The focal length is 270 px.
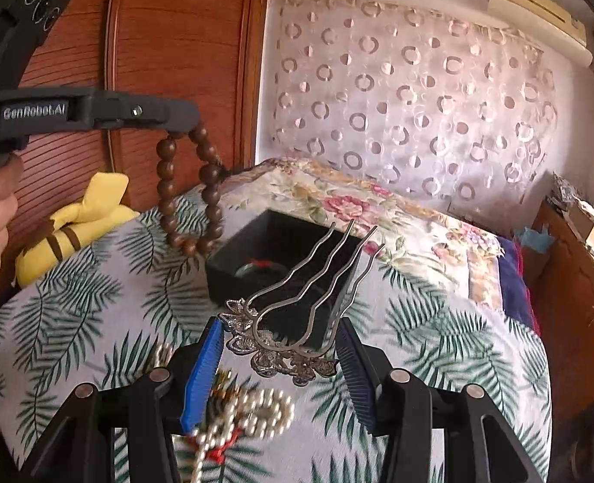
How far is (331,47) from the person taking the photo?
65.02 inches

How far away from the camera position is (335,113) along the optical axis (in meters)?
1.923

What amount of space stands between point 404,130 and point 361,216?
1.106 m

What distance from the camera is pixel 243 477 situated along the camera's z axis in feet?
0.428

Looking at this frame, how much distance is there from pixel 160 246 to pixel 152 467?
35.0 cm

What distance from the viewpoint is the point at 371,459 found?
0.486 ft

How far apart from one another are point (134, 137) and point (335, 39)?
5.558 ft

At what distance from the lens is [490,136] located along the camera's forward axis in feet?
4.664

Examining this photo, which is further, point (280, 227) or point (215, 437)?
point (280, 227)

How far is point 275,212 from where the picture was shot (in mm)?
329

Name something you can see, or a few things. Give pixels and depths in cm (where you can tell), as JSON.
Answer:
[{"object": "wooden wall", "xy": [177, 52], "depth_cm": 76.3}, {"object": "silver hair comb", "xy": [283, 364], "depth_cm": 10.5}, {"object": "palm-leaf cloth", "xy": [64, 311], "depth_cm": 21.6}, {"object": "red cord", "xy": [218, 453]}, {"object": "bracelet", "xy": [190, 191]}, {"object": "black open box", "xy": [277, 264], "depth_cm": 31.5}]

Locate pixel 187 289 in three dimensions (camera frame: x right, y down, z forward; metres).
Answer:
(-0.124, 0.054, 0.281)

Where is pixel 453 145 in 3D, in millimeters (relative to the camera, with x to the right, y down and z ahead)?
(1151, -712, 1611)

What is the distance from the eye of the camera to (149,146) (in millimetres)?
855

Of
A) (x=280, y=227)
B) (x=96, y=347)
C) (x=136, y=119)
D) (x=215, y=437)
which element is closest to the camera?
(x=136, y=119)

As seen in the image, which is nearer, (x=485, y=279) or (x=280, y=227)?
(x=280, y=227)

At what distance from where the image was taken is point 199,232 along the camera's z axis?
37.7 cm

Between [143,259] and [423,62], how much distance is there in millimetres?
2041
